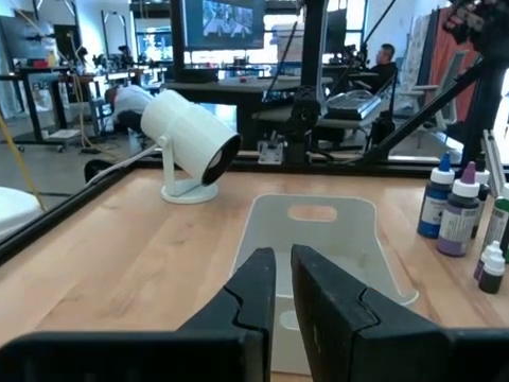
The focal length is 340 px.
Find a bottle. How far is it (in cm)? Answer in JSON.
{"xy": [458, 221], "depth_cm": 41.8}
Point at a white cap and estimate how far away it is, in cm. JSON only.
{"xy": [441, 176], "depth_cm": 45.4}
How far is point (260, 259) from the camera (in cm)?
9.3
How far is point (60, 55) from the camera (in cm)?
342.3
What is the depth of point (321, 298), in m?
0.075
